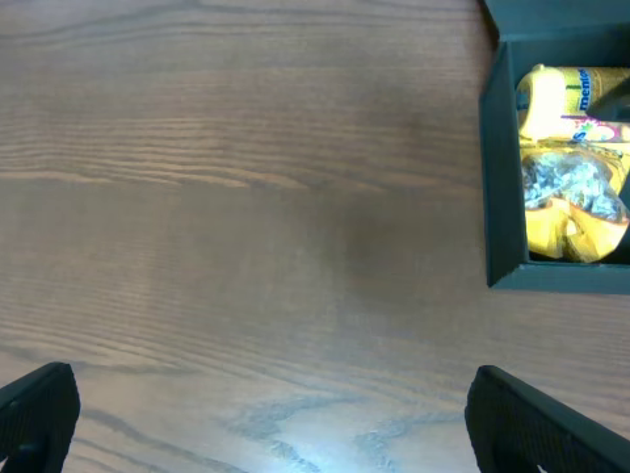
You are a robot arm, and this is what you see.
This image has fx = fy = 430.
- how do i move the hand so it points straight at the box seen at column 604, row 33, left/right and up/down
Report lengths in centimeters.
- 24.9 centimeters right; 7.0 centimeters up
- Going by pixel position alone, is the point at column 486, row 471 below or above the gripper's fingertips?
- below
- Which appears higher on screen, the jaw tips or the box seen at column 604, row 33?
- the box seen at column 604, row 33
